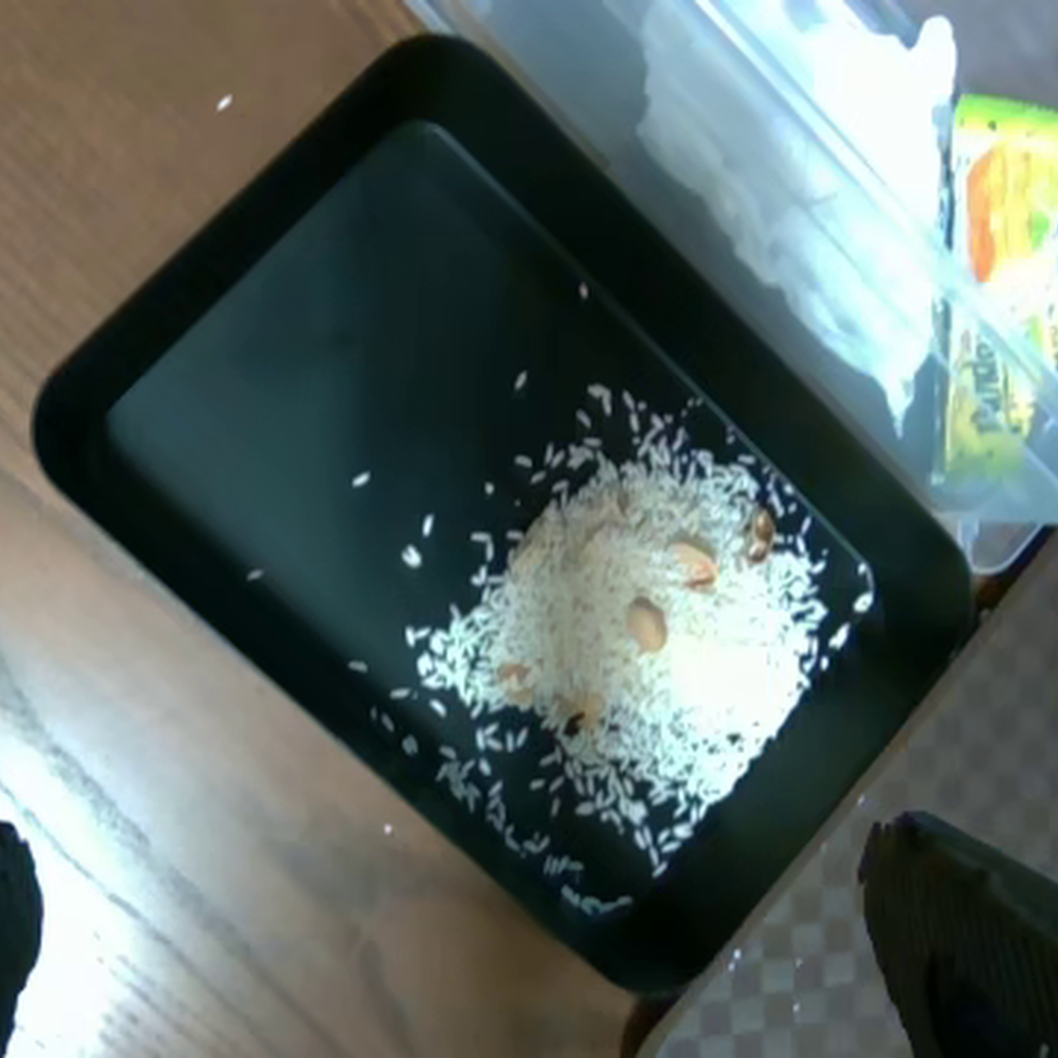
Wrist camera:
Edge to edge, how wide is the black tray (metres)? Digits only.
0.195
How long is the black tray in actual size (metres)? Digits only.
0.281
